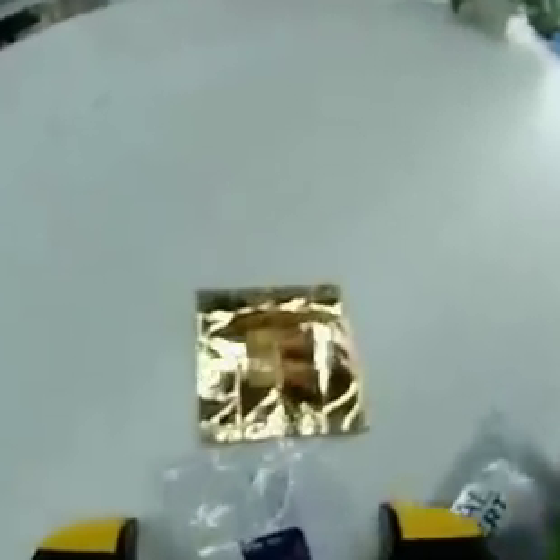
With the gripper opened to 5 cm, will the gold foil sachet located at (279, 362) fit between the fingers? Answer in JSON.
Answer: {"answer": false}
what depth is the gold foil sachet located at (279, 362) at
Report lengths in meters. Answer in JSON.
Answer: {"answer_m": 0.148}
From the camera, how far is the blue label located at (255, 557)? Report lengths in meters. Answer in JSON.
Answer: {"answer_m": 0.113}
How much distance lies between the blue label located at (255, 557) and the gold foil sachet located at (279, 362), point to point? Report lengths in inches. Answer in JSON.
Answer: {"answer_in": 2.9}
